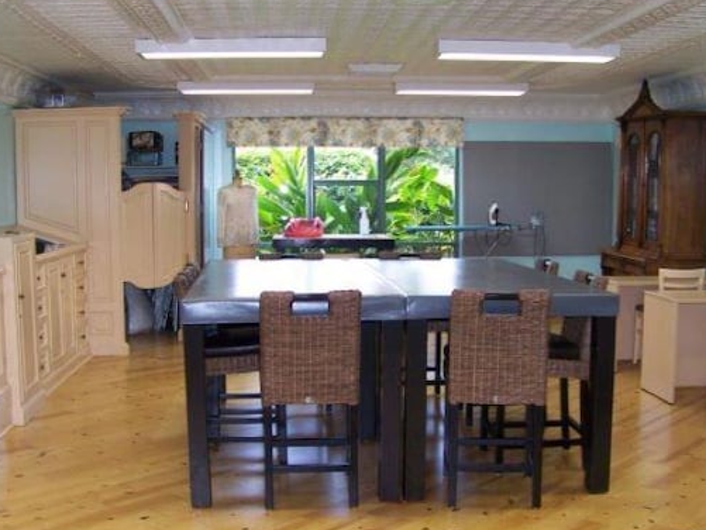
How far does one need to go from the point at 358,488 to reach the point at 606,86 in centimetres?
594

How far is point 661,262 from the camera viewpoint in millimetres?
7386

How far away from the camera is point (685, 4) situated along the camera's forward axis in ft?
15.5

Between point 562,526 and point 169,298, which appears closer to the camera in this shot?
point 562,526

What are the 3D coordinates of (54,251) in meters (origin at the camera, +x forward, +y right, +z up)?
(6.36, -2.36, 0.11)

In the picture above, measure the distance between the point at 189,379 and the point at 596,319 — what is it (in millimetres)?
1997

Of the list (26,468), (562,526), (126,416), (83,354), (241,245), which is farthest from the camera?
(241,245)

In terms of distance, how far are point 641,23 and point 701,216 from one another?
278 cm

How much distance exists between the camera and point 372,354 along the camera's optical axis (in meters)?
4.81

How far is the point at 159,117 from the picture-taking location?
9.01m

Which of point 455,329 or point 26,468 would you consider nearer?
point 455,329

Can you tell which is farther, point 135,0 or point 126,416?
point 126,416

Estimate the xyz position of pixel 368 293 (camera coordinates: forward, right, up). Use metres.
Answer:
(3.94, 0.08, -0.14)

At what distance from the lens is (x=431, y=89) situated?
7779 mm

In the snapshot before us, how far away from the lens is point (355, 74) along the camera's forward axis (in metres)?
7.51

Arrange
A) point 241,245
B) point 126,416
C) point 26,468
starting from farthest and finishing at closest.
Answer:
point 241,245, point 126,416, point 26,468

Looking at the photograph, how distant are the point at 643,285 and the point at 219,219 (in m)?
4.32

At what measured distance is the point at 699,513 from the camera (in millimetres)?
3827

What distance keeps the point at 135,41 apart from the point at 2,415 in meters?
2.67

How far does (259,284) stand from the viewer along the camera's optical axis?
4.47 meters

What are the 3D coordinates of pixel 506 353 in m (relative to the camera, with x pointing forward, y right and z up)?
(3.76, 0.71, -0.41)

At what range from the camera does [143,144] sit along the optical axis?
28.4 feet

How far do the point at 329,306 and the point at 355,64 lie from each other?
3.83 metres
